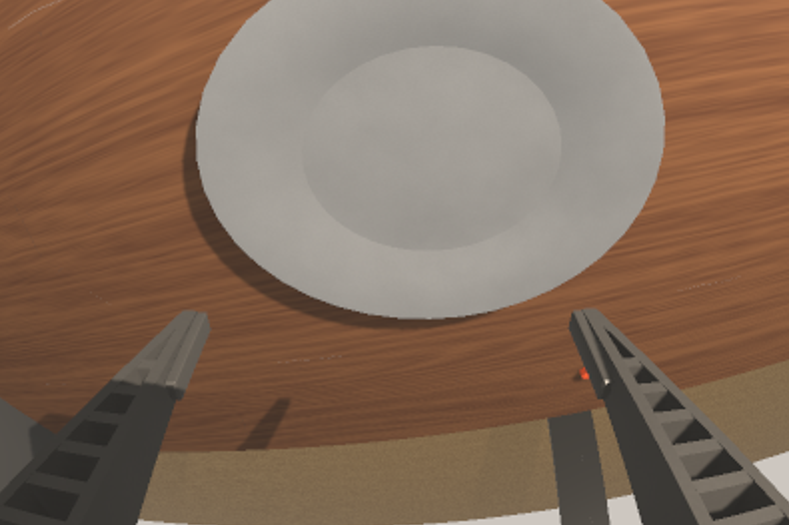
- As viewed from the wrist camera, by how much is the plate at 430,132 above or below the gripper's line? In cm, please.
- up 0.8 centimetres
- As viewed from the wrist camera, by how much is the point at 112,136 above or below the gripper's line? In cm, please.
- up 0.7 centimetres
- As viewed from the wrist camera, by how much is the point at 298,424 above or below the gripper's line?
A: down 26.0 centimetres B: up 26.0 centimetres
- A
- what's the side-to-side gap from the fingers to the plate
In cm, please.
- right 1.6 centimetres
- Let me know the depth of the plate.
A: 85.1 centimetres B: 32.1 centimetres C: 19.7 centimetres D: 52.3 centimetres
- C
